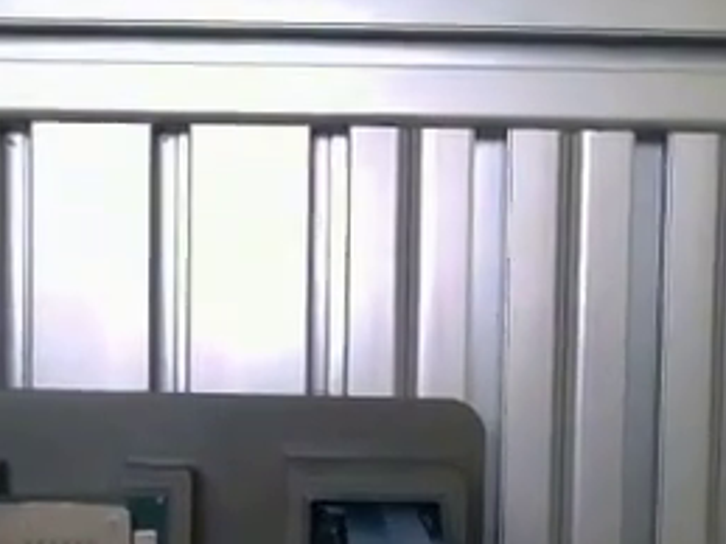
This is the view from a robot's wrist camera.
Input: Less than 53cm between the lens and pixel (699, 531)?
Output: yes
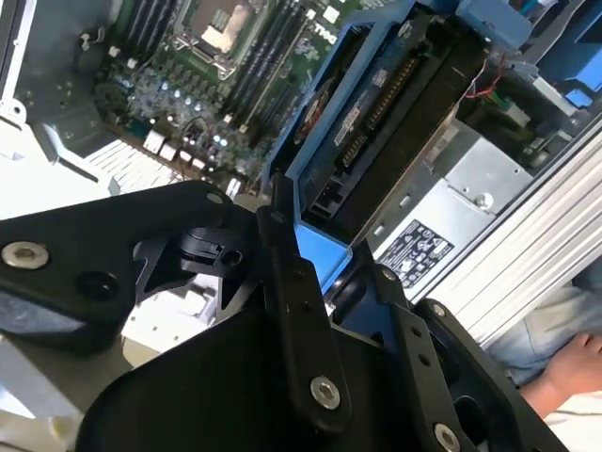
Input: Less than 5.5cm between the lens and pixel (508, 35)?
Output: no
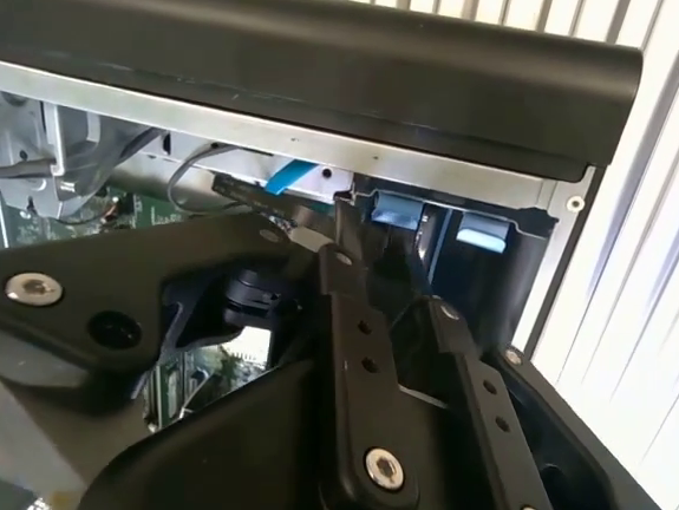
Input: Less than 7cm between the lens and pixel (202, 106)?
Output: no
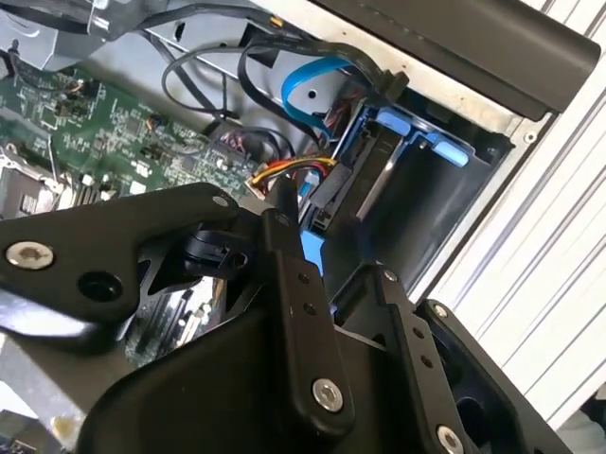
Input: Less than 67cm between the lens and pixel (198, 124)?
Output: yes
